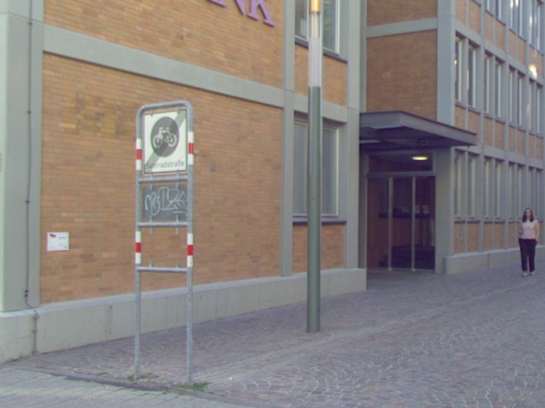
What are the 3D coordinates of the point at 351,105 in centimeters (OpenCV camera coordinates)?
(164, -197, 1457)

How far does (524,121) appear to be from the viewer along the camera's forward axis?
2494 cm

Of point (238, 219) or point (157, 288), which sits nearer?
point (157, 288)

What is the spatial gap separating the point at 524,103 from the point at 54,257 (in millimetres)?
20281

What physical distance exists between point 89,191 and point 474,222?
14.3 metres

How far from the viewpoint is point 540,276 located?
1885 centimetres

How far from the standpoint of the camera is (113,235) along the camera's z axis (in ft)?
31.5

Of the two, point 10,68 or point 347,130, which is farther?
point 347,130

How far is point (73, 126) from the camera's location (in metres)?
9.09

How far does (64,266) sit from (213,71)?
384 cm

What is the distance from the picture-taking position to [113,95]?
9.60m

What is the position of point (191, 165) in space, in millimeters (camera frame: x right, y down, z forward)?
(-723, -342, 6733)

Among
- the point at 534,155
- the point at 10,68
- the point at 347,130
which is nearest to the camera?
the point at 10,68

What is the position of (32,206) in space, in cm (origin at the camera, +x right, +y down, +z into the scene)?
(-267, 3, 852)

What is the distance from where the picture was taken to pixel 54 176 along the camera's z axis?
8.81 metres

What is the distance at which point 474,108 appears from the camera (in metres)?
20.9

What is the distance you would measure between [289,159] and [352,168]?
2307mm

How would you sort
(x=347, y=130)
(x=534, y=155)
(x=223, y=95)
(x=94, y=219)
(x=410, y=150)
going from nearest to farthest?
(x=94, y=219)
(x=223, y=95)
(x=347, y=130)
(x=410, y=150)
(x=534, y=155)

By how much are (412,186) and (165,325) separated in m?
15.5

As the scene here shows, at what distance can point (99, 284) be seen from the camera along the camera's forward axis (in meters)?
9.38

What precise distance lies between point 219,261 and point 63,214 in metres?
2.98

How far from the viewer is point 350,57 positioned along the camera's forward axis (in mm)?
14570

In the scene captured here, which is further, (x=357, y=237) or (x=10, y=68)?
(x=357, y=237)
